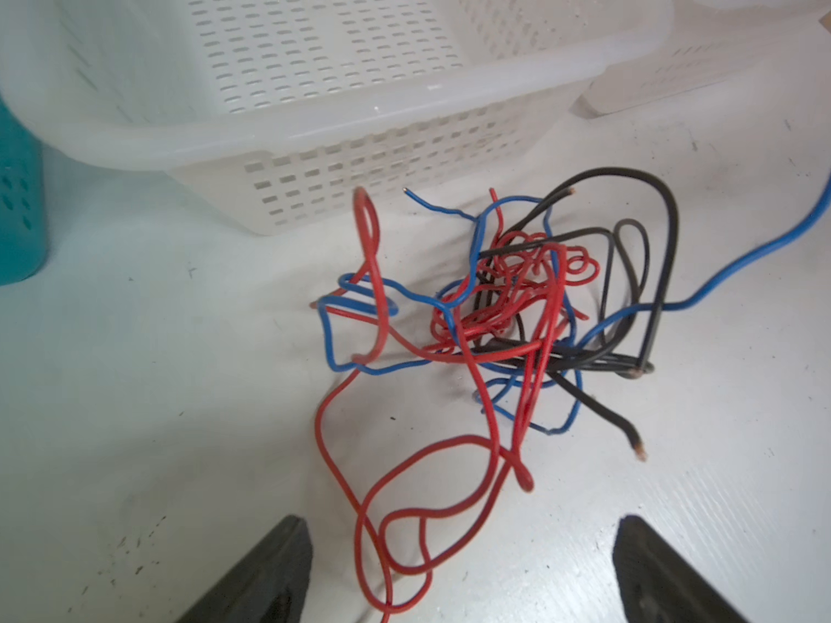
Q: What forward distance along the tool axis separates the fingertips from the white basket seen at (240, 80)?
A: 0.223 m.
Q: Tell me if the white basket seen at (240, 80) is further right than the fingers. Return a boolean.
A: False
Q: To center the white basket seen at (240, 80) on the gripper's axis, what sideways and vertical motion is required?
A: 0.144 m to the left, 0.116 m up.
